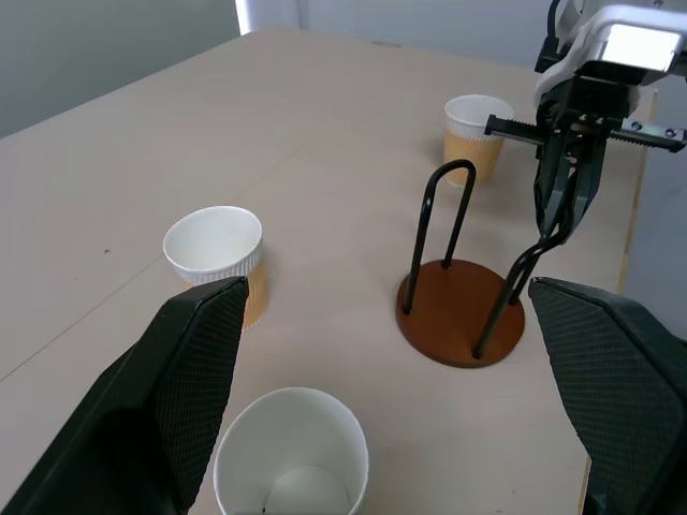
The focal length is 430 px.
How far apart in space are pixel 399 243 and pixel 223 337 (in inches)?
13.38

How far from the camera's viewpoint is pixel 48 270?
0.415m

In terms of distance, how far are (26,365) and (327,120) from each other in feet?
1.495

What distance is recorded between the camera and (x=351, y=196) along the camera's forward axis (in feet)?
1.551

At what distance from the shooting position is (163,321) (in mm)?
73

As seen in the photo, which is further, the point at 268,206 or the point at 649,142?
the point at 268,206

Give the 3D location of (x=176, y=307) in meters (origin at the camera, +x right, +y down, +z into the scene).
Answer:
(-0.030, 0.009, 0.077)

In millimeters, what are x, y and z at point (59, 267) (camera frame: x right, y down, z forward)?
(-283, 9, 417)

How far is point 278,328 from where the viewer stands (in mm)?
352

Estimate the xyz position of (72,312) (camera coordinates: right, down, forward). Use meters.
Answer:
(-0.242, 0.048, 0.374)

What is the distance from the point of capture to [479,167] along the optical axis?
0.451 meters

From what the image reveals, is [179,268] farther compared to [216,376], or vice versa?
[179,268]

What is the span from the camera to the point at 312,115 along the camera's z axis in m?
0.622

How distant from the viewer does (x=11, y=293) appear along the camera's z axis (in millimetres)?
396

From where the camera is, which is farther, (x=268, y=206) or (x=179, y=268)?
(x=268, y=206)

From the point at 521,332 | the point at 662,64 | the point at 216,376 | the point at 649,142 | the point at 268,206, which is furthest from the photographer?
the point at 268,206

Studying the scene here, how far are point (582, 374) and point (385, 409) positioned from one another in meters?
0.232

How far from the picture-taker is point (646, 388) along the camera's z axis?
0.212 feet

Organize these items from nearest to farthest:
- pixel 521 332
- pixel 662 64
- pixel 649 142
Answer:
pixel 662 64, pixel 649 142, pixel 521 332

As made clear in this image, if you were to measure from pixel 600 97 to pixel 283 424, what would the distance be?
0.258 meters

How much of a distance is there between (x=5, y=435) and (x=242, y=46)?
805 millimetres

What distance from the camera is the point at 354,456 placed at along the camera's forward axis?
21.9cm

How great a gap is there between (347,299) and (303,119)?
1.130 ft
